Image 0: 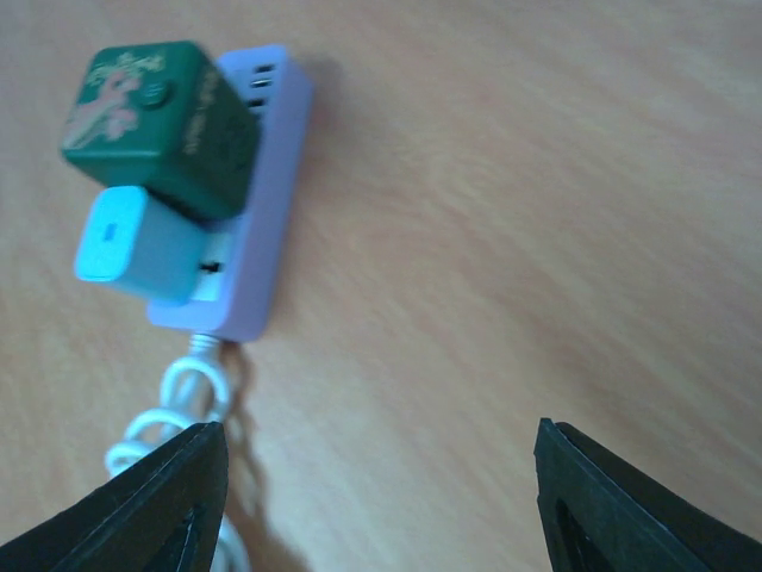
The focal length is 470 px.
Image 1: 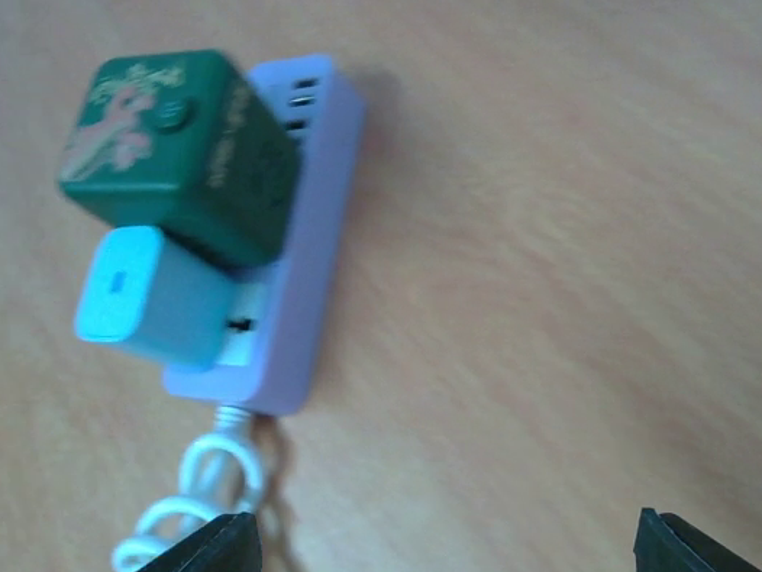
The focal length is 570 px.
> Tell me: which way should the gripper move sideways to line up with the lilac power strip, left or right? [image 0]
Left
